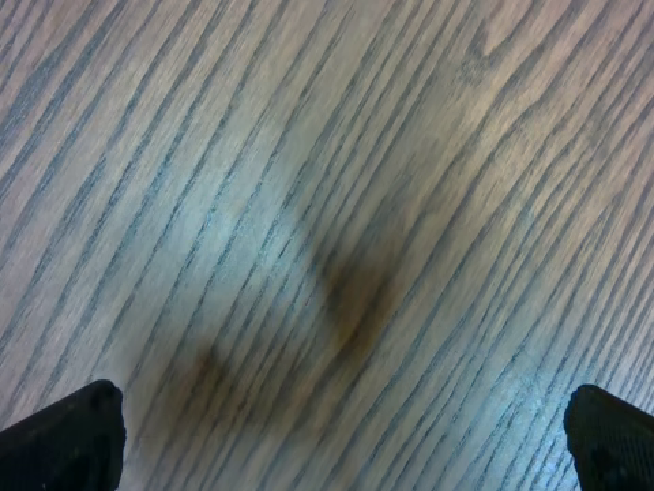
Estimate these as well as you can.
The point at x=428, y=74 sits 14.8cm from the camera.
The point at x=371, y=379 appears at a camera distance of 14.6cm.
As far as I can tell, the point at x=566, y=363 is 14.7cm from the camera.
In the real scene, the point at x=428, y=74 and the point at x=371, y=379 are separated by 10.4cm, point to point.
Seen from the camera, the point at x=623, y=86 lies at a depth of 14.8cm.
The direct distance between the point at x=463, y=404 and the point at x=11, y=147 works out to 16.9cm.
